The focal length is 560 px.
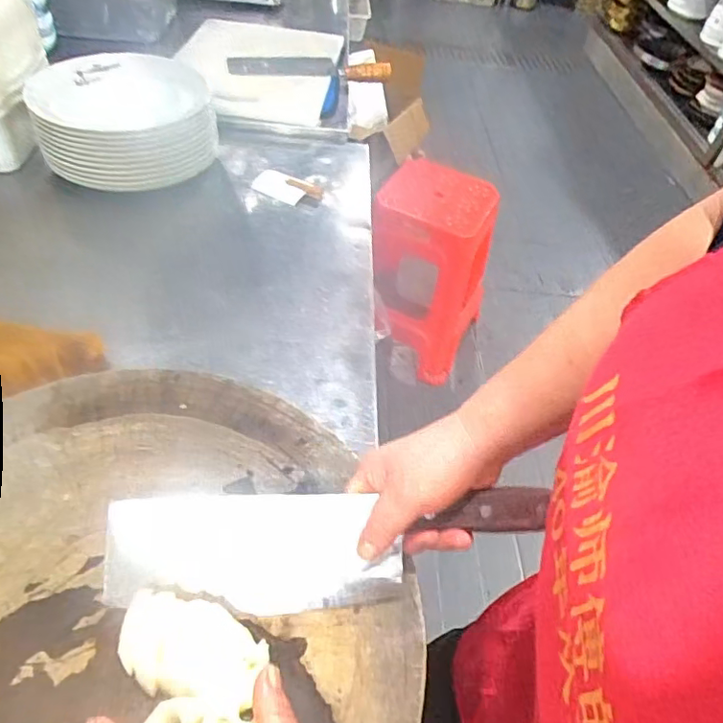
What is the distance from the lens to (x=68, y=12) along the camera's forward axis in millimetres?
1230

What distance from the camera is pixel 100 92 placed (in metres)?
0.929

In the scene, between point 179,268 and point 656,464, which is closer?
point 656,464

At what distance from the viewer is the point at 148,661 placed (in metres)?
0.344

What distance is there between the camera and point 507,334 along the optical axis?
2172 millimetres

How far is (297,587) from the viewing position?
389 millimetres

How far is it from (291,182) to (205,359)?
0.399 m

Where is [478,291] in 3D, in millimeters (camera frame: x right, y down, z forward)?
(375, -225, 1780)

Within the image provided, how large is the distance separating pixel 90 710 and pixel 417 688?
20.2 centimetres

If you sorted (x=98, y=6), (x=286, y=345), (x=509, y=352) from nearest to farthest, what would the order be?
(x=286, y=345)
(x=98, y=6)
(x=509, y=352)

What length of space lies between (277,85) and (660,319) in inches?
46.01

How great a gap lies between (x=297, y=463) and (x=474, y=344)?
58.81 inches

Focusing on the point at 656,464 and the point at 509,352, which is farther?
the point at 509,352

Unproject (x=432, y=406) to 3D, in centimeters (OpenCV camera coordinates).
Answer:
(23.5, 14.6, 183.0)

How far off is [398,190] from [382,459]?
1.244 m

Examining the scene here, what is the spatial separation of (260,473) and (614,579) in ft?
1.116

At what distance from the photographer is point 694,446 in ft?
0.486

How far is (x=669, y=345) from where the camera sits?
0.174m

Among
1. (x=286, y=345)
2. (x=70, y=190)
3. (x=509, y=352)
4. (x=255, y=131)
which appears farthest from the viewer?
(x=509, y=352)

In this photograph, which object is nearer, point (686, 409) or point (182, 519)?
point (686, 409)

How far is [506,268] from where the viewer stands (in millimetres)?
2222

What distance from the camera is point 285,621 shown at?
38.1 centimetres

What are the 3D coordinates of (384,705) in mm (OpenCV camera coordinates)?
(14, 217, 351)
